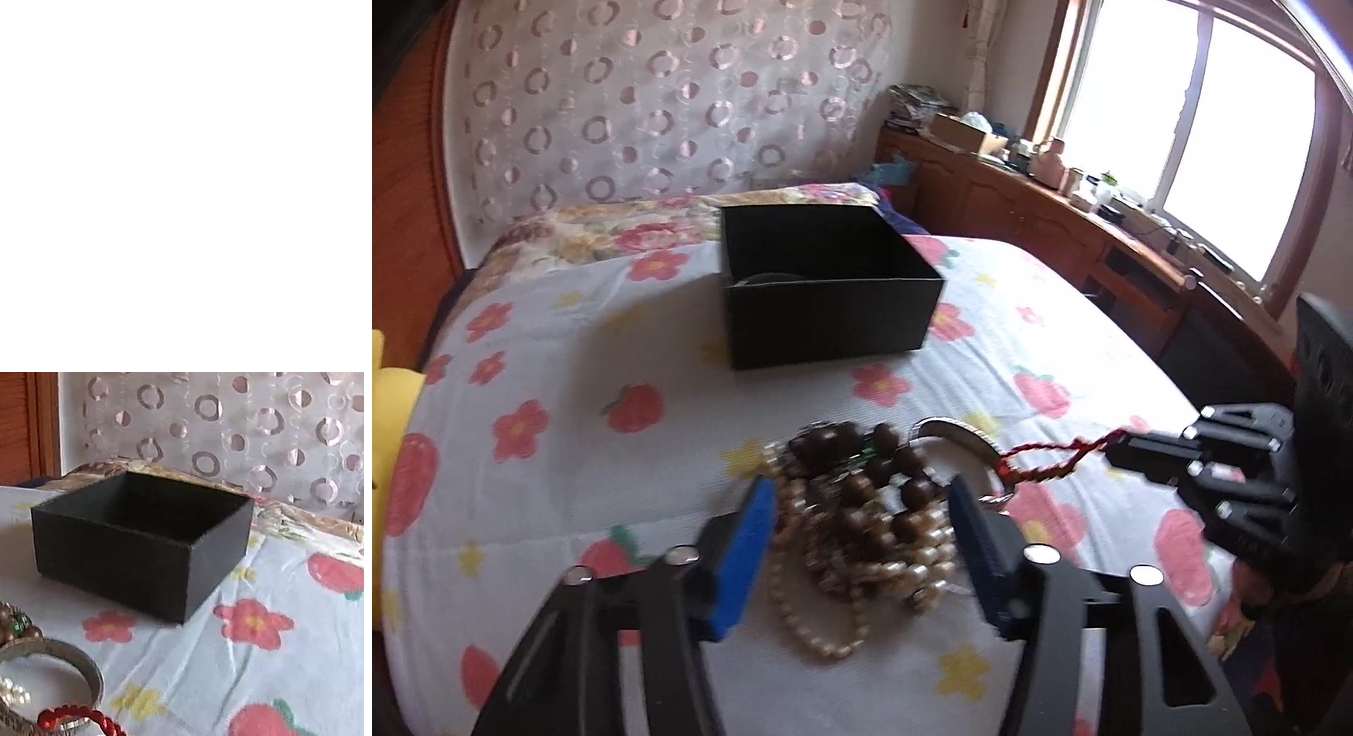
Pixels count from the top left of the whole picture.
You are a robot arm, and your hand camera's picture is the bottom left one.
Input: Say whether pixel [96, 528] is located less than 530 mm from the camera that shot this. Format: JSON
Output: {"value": true}
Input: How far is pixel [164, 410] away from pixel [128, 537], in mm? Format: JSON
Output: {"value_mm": 2043}
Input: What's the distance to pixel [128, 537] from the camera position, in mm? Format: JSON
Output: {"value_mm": 240}
